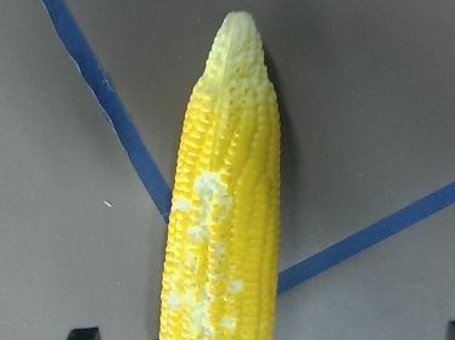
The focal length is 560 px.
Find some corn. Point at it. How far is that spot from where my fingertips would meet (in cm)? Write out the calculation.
Where the fingertips would meet: at (269, 337), depth ~ 16.0 cm
Corn: at (218, 296), depth ~ 22.4 cm
Forward = object depth - fingertip depth = 22.4 - 16.0 = 6.4 cm
Right of the fingertips ~ -1.5 cm
Down from the fingertips ~ 0.7 cm
Straight-line distance = sqrt(forward**2 + right**2 + down**2) = sqrt(6.4**2 + (-1.5)**2 + 0.7**2) = 6.6 cm
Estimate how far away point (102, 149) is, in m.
0.27
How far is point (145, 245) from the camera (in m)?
0.28
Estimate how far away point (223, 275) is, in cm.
22.4
